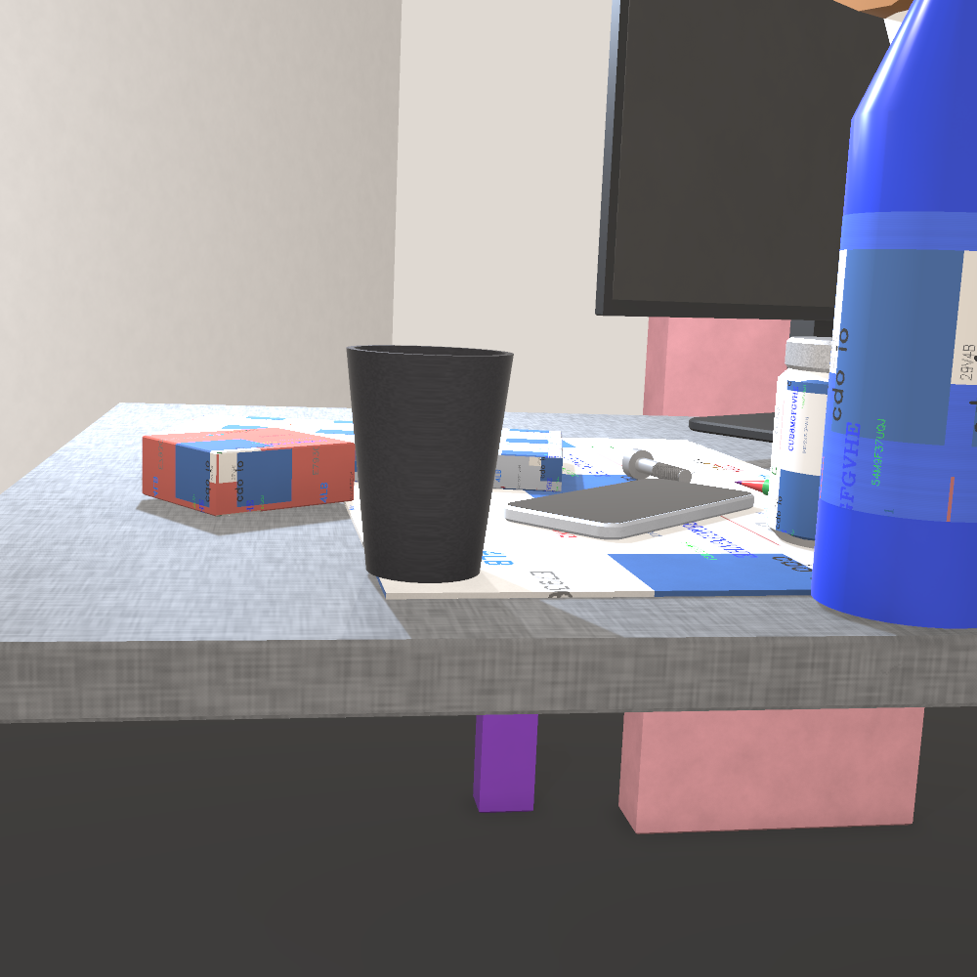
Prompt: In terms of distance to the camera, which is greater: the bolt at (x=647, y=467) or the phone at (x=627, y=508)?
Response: The bolt

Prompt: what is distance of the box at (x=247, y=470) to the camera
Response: Approximately 613 millimetres

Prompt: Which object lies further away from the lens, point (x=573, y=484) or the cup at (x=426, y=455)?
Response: Point (x=573, y=484)

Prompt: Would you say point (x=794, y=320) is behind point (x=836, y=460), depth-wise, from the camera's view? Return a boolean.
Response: True

